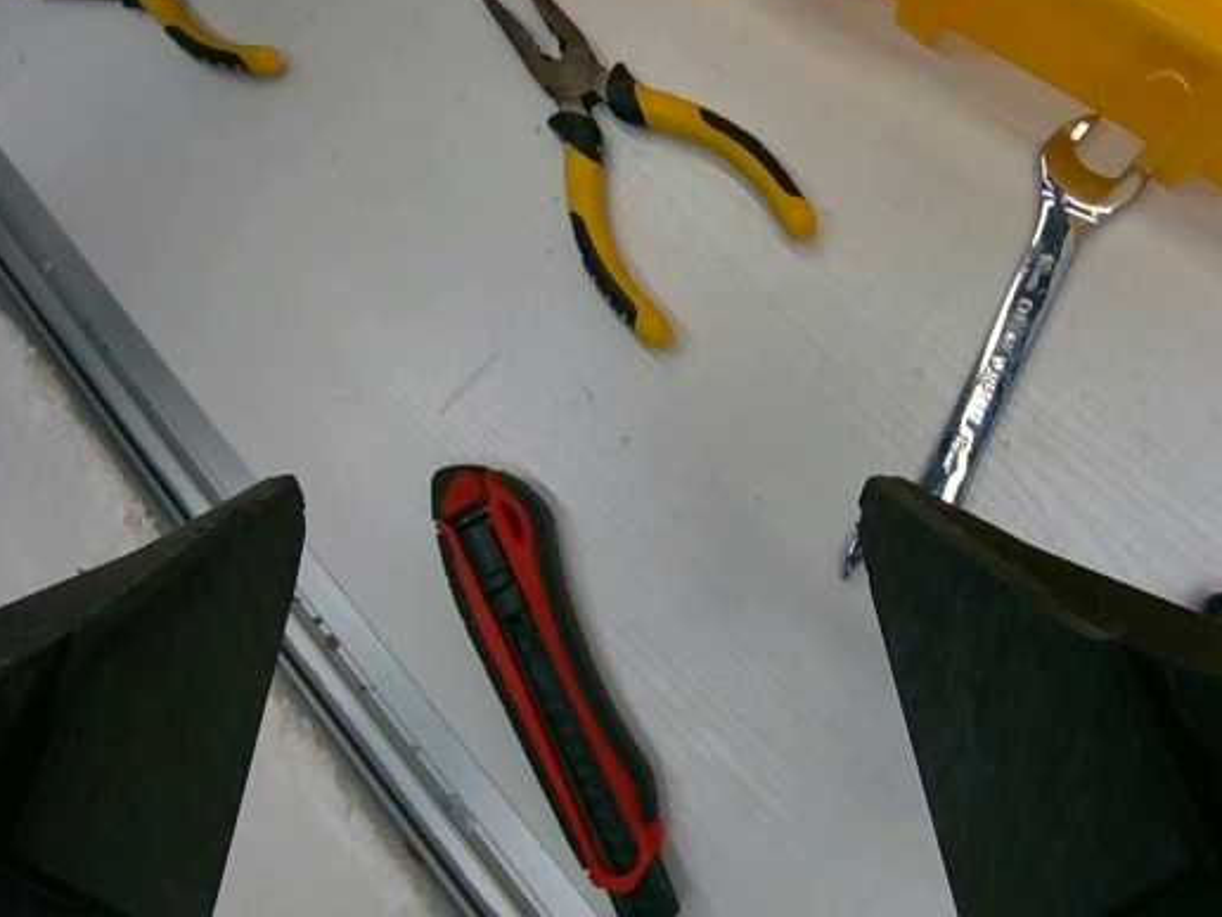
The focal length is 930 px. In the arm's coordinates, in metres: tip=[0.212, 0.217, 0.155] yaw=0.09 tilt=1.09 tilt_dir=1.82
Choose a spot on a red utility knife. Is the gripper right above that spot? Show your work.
Red utility knife: pixel (496, 527)
Spot straight below the gripper: (727, 534)
Offset right in the image: about -0.075 m
Offset up in the image: about 0.003 m
Image right, in the arm's axes = (cos(yaw), sin(yaw)) = (cos(0.09), sin(0.09)) = (0.996, 0.090)
Image up, in the arm's axes = (-sin(yaw), cos(yaw)) = (-0.090, 0.996)
Move = offset right * image right + offset up * image up = -0.075 * (0.996, 0.090) + 0.003 * (-0.090, 0.996) = (-0.075, -0.004) m
New position = tip + move = (0.212, 0.217) + (-0.075, -0.004) = (0.137, 0.213) m
Length of the move = sqrt((-0.075)^2 + (-0.004)^2) = 0.075 m
Lined up (within 0.02 m)? 0.075 >= 0.02, so no
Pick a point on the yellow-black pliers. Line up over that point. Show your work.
Yellow-black pliers: pixel (574, 77)
Spot straight below the gripper: (727, 534)
Offset right in the image: about -0.047 m
Offset up in the image: about 0.165 m
Image right, in the arm's axes = (cos(yaw), sin(yaw)) = (cos(0.09), sin(0.09)) = (0.996, 0.090)
Image up, in the arm's axes = (-sin(yaw), cos(yaw)) = (-0.090, 0.996)
Move = offset right * image right + offset up * image up = -0.047 * (0.996, 0.090) + 0.165 * (-0.090, 0.996) = (-0.062, 0.160) m
New position = tip + move = (0.212, 0.217) + (-0.062, 0.160) = (0.150, 0.377) m
Length of the move = sqrt((-0.062)^2 + 0.160^2) = 0.172 m
Lined up before the move (within 0.02 m)? 0.172 >= 0.02, so no
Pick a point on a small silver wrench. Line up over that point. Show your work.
Small silver wrench: pixel (1081, 195)
Spot straight below the gripper: (727, 534)
Offset right in the image: about 0.117 m
Offset up in the image: about 0.103 m
Image right, in the arm's axes = (cos(yaw), sin(yaw)) = (cos(0.09), sin(0.09)) = (0.996, 0.090)
Image up, in the arm's axes = (-sin(yaw), cos(yaw)) = (-0.090, 0.996)
Move = offset right * image right + offset up * image up = 0.117 * (0.996, 0.090) + 0.103 * (-0.090, 0.996) = (0.107, 0.113) m
New position = tip + move = (0.212, 0.217) + (0.107, 0.113) = (0.319, 0.330) m
Length of the move = sqrt(0.107^2 + 0.113^2) = 0.156 m
Lined up before the move (within 0.02 m)? 0.156 >= 0.02, so no
